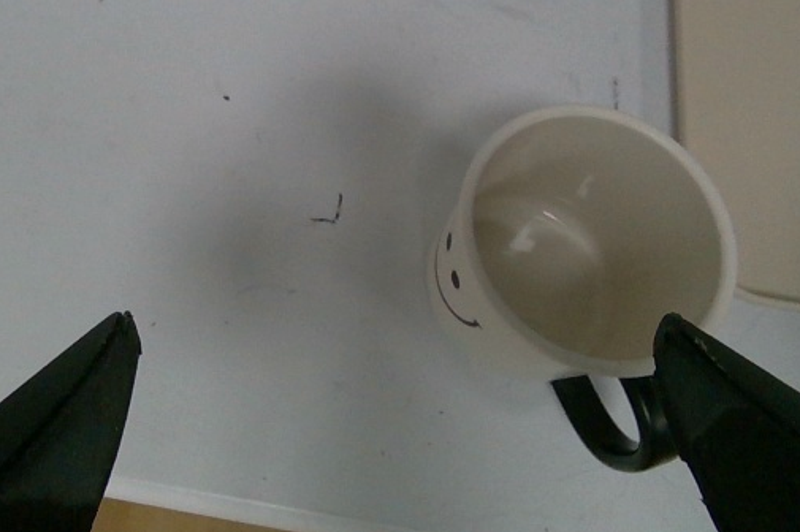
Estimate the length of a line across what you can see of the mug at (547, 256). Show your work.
Actual size ≈ 9.0 cm
Endpoints: (451, 212), (708, 330)
Size in pixels = √((708 - 451)² + (330 - 212)²) = 283 px
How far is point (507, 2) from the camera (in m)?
0.35
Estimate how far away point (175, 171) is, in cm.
30.2
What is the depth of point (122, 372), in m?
0.09
